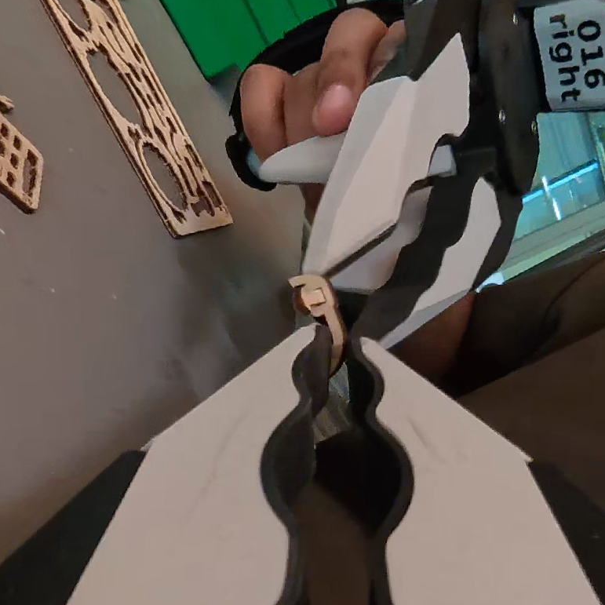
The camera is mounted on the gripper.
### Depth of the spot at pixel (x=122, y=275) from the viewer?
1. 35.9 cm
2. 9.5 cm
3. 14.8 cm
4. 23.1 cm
4

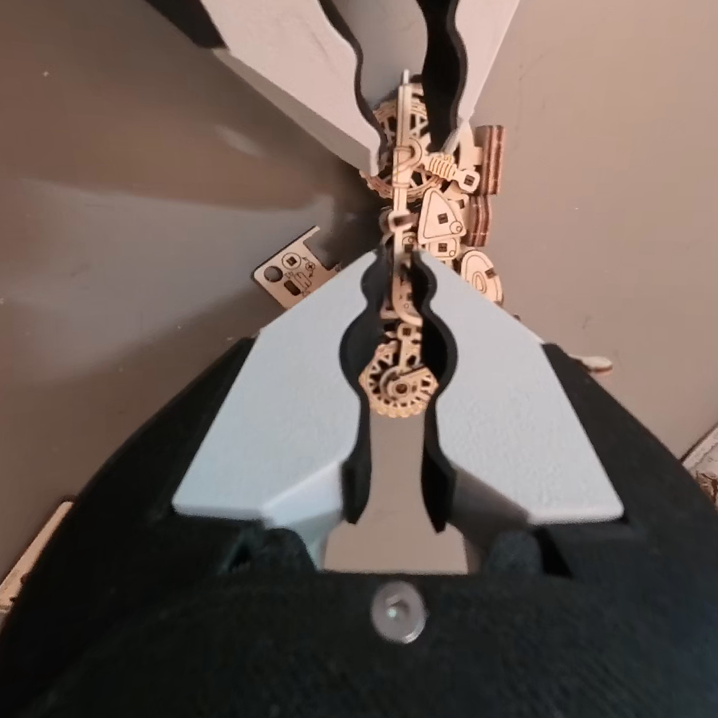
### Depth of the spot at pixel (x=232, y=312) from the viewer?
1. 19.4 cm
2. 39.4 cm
1

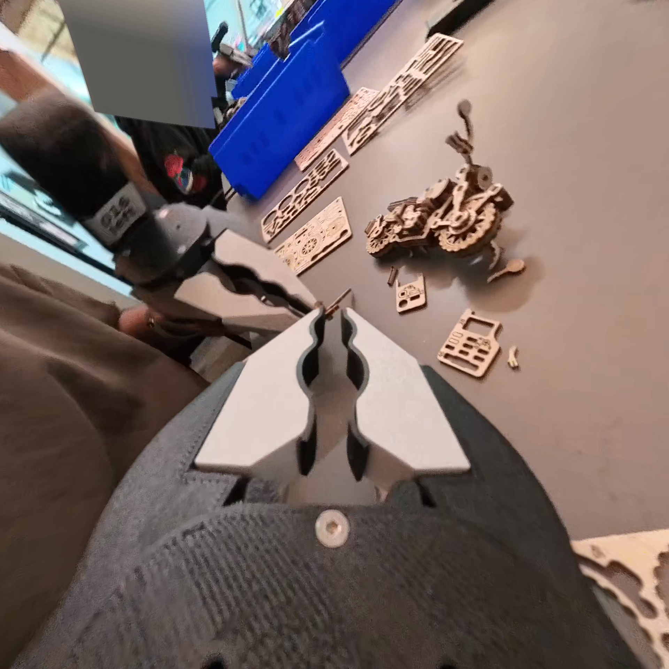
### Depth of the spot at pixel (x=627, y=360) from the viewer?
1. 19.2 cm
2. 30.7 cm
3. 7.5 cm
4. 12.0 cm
4

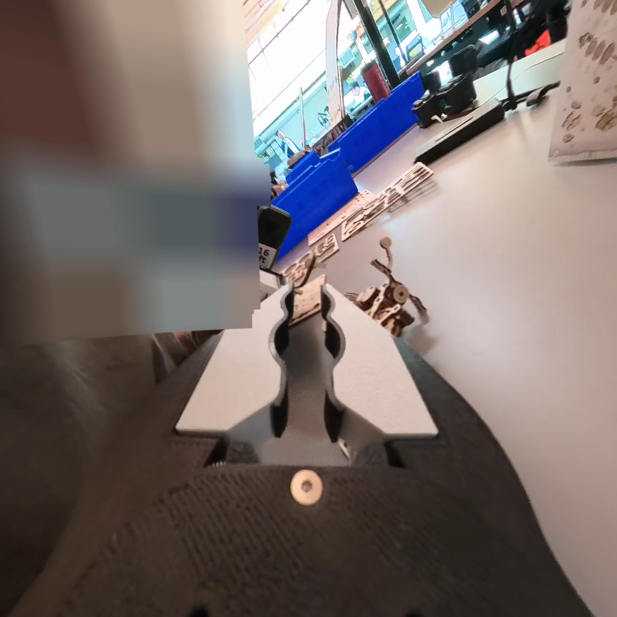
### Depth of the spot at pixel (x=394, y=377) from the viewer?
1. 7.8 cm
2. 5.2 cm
1

